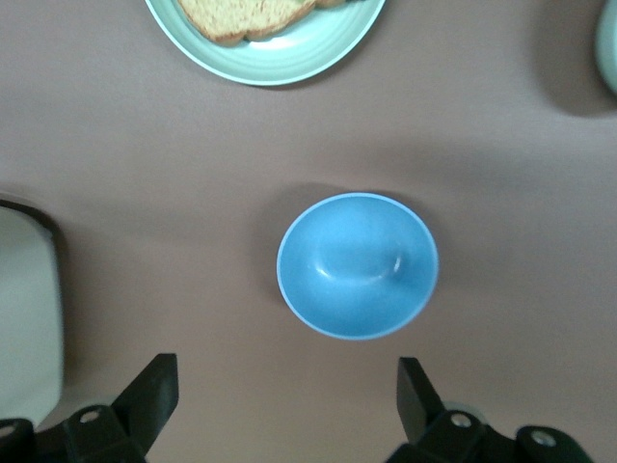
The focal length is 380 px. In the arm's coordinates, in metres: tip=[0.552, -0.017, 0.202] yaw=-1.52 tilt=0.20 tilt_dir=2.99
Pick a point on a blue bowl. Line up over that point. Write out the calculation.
Blue bowl: at (359, 266)
Where the gripper would land: (308, 245)
Gap right in the image ≈ 0.048 m
Gap up in the image ≈ -0.026 m
Image right, in the arm's axes = (cos(yaw), sin(yaw)) = (cos(-1.52), sin(-1.52)) = (0.051, -0.999)
Image up, in the arm's axes = (-sin(yaw), cos(yaw)) = (0.999, 0.051)
Move = gap right * image right + gap up * image up = 0.048 * (0.051, -0.999) + (-0.026) * (0.999, 0.051) = (-0.024, -0.049) m
New position = tip + move = (0.552, -0.017) + (-0.024, -0.049) = (0.528, -0.066) m
Length of the move = sqrt((-0.024)^2 + (-0.049)^2) = 0.055 m
Lined up before moving (within 0.02 m)? 0.055 >= 0.02, so no
